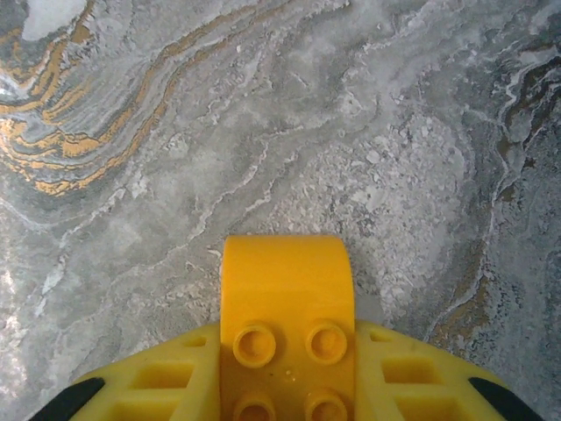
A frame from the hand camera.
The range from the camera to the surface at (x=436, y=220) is 106mm.
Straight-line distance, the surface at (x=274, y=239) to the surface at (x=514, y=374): 89mm.
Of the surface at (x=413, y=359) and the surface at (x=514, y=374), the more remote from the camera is the surface at (x=514, y=374).
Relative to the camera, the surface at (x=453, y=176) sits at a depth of 107mm.
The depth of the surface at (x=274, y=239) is 92mm.
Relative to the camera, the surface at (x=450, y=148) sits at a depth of 107mm.
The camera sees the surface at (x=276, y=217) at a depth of 100mm.
